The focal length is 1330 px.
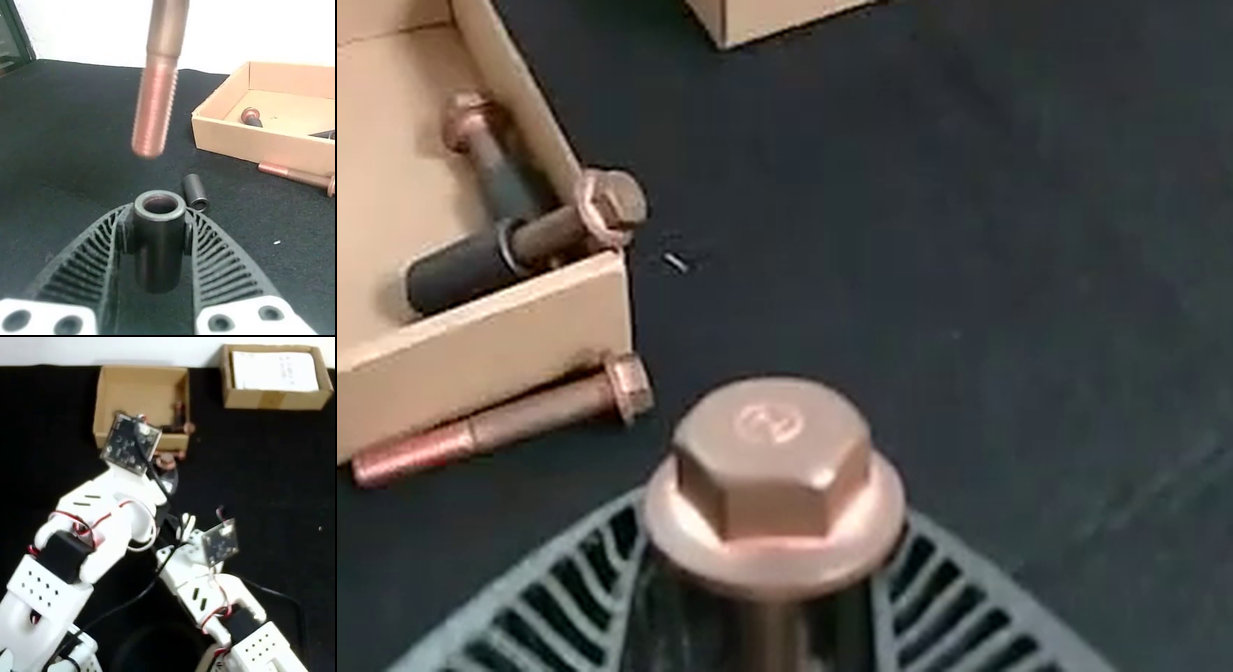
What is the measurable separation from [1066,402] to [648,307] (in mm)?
118

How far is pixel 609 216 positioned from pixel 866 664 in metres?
0.229

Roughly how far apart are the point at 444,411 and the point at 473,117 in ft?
0.311

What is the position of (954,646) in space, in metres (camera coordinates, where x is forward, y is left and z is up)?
(0.100, -0.013, -0.023)

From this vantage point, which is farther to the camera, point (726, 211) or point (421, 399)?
point (726, 211)

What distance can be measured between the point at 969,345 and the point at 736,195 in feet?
0.278

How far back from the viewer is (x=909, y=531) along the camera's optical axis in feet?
0.375

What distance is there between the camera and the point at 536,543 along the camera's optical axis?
33.1 cm

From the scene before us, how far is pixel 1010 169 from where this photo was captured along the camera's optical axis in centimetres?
40.7

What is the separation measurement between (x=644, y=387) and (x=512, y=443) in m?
0.037

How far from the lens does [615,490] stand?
340mm

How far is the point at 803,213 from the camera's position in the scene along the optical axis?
39.5cm

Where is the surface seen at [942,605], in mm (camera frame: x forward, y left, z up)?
(105, -13, -21)

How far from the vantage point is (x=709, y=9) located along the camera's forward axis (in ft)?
1.399

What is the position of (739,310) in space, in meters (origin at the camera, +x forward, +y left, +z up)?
(0.373, 0.013, 0.007)

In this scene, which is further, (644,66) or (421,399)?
(644,66)

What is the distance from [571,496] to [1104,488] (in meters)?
0.137

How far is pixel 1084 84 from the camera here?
431 millimetres

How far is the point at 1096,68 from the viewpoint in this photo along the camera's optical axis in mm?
435

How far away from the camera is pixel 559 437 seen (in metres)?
0.349

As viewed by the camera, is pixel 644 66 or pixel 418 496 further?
pixel 644 66
